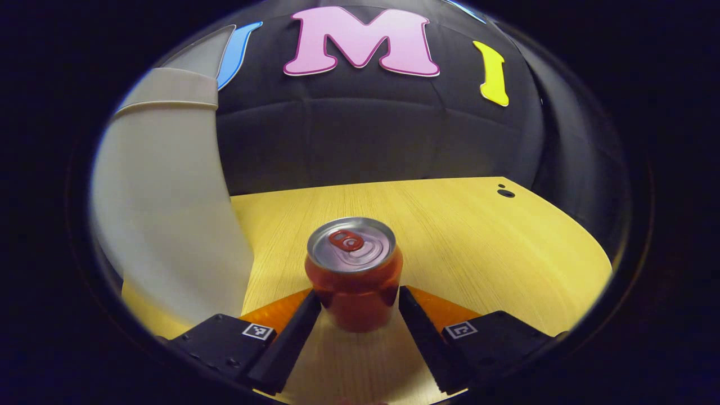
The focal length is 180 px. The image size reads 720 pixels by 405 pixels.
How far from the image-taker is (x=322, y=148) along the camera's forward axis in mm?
406

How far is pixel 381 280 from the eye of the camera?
9.2cm

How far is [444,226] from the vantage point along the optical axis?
298mm

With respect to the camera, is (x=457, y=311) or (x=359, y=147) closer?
(x=457, y=311)

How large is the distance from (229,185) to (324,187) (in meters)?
0.297

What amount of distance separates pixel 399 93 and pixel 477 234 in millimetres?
378

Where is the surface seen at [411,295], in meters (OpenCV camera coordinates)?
(0.040, 0.077, 0.121)

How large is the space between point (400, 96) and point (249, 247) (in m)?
0.457

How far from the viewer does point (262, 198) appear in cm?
43.3

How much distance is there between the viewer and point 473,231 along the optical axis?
276 mm

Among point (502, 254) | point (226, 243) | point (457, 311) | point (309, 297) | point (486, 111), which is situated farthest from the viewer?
point (486, 111)

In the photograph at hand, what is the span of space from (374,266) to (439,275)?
0.160 m

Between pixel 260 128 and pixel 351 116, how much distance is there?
22.1cm

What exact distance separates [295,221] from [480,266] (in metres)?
0.330

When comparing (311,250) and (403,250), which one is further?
(403,250)

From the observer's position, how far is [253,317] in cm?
7.7

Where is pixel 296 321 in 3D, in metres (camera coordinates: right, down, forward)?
(-0.039, 0.078, 0.083)

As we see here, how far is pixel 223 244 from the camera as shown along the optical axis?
0.514ft

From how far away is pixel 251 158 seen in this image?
0.392 m

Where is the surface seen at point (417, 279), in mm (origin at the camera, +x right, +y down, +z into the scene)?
(71, 102, 200)

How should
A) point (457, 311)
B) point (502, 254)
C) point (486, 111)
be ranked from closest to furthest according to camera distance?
point (457, 311)
point (502, 254)
point (486, 111)

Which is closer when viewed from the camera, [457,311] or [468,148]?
[457,311]

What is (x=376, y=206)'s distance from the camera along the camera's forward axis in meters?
0.374
